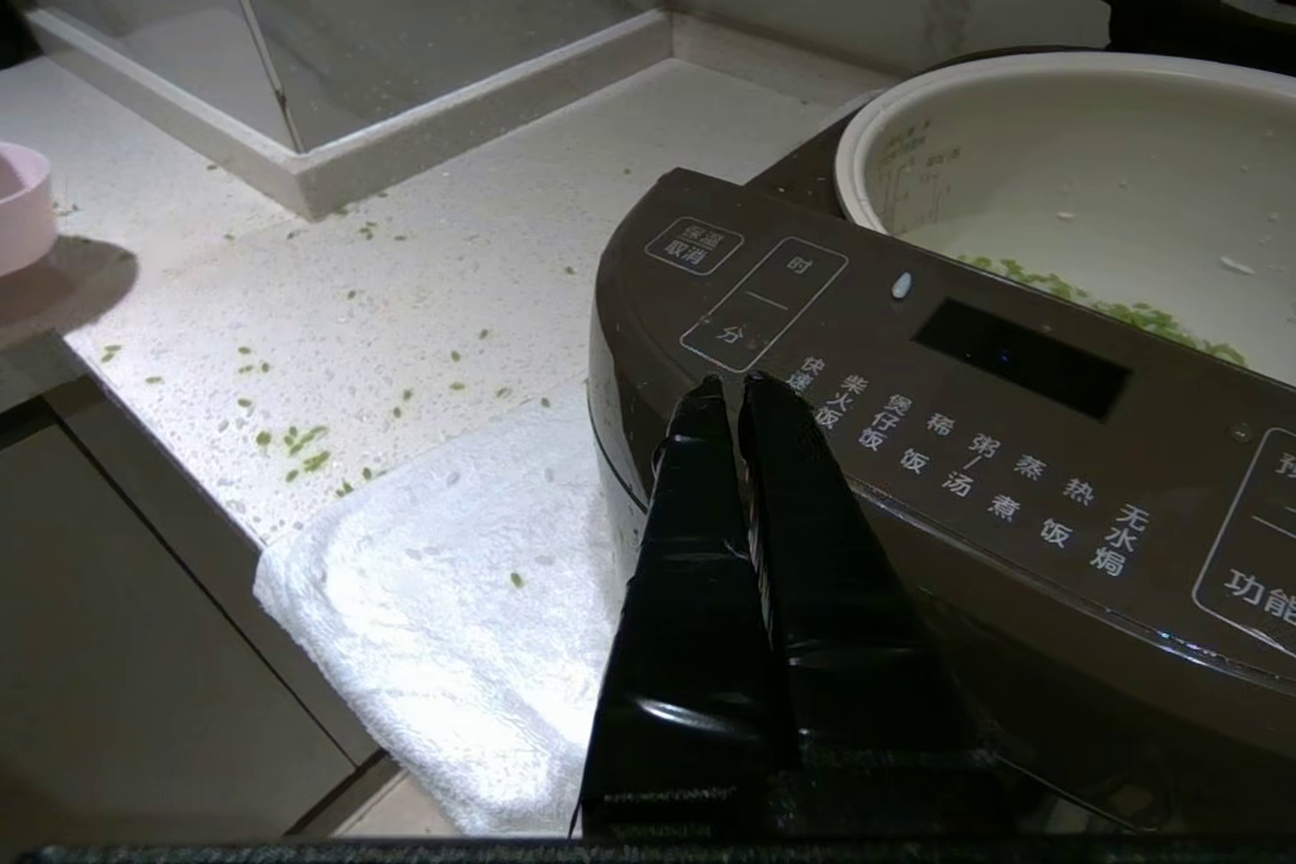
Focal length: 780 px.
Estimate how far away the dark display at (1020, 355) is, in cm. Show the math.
Real size ≈ 4.2 cm
Endpoints: (931, 318), (1118, 396)
Apparent size = √((1118 − 931)² + (396 − 318)²) = 203 px
Distance = focal length × real size / apparent size = 780 × 4.2 / 203 = 16.1 cm
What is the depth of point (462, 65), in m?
0.62
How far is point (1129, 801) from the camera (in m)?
0.13
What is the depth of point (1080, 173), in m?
0.37
